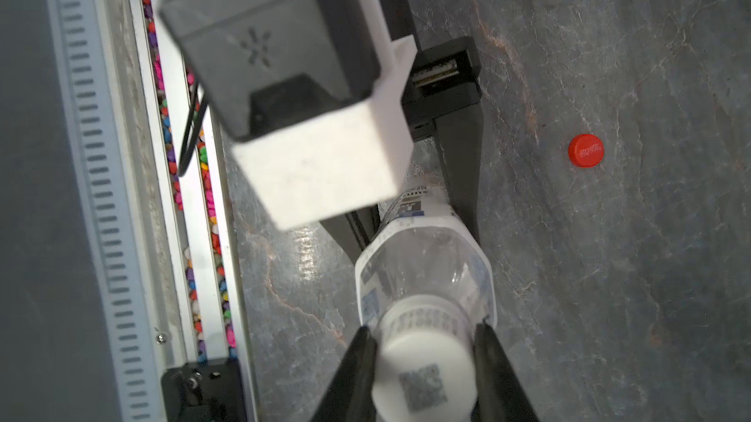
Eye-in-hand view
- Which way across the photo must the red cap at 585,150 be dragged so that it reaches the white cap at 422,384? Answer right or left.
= left
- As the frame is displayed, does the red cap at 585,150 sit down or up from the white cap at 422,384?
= up
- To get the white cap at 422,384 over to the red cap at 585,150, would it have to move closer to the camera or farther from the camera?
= farther
